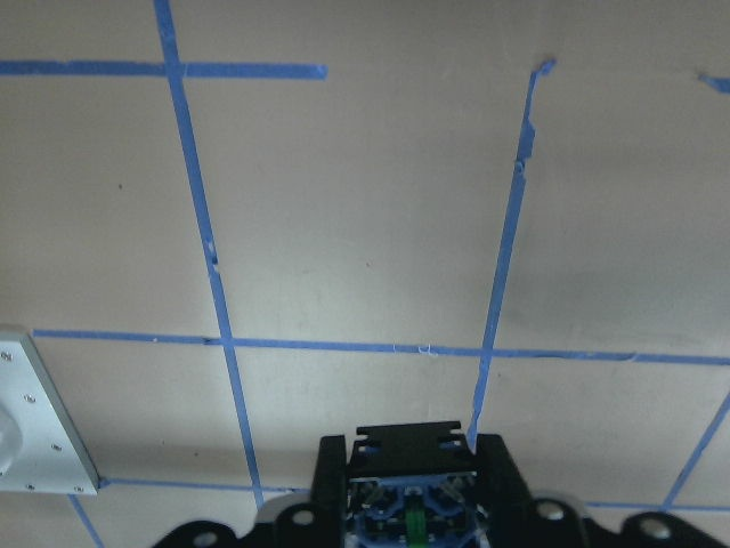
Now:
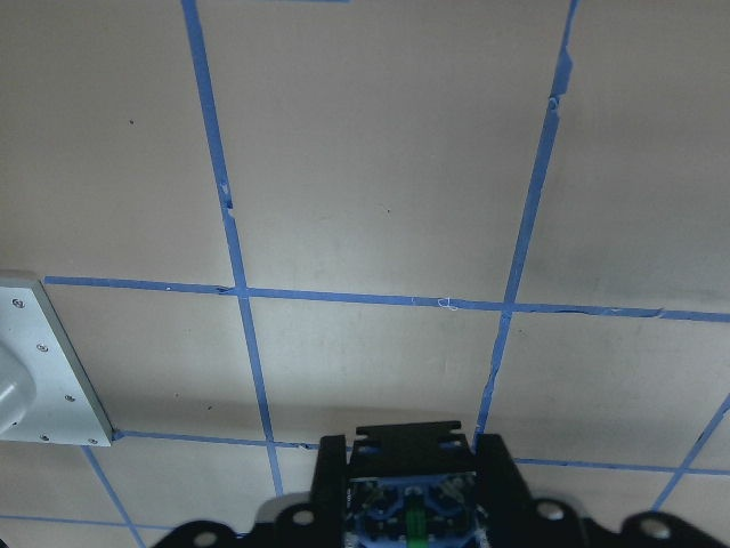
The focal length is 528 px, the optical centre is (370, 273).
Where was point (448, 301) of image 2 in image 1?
[429, 348]
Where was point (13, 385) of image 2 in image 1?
[0, 435]
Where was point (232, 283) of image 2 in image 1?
[217, 334]
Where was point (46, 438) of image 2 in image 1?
[31, 488]
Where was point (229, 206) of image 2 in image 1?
[214, 262]
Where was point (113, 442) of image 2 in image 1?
[99, 490]
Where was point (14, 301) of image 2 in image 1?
[3, 355]
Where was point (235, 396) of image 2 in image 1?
[221, 442]
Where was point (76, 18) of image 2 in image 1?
[67, 91]
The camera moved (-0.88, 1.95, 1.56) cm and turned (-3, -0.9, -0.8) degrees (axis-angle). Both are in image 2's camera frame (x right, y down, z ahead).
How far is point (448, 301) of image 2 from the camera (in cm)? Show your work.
Same point in image 1: (429, 348)
Lens distortion: small
Without the rotation = (429, 348) rotated by (3, 0.9, 0.8) degrees = (436, 321)
Shift in y = 321 - 301 = 20 px
Pixels from centre = 321 - 273 = 48 px
Depth = (focal length * move down - pixels from centre * move ahead) / shift = (528 * 1.95 - 48 * 1.56) / 20 = (1029.6 - 74.88) / 20 = 954.72 / 20 = 47.7 cm
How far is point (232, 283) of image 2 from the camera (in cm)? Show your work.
Same point in image 1: (217, 334)
Lens distortion: small
Without the rotation = (217, 334) rotated by (3, 0.9, 0.8) degrees = (226, 304)
Shift in y = 304 - 283 = 21 px
Pixels from centre = 304 - 273 = 31 px
Depth = (focal length * move down - pixels from centre * move ahead) / shift = (528 * 1.95 - 31 * 1.56) / 21 = (1029.6 - 48.36) / 21 = 981.24 / 21 = 46.7 cm
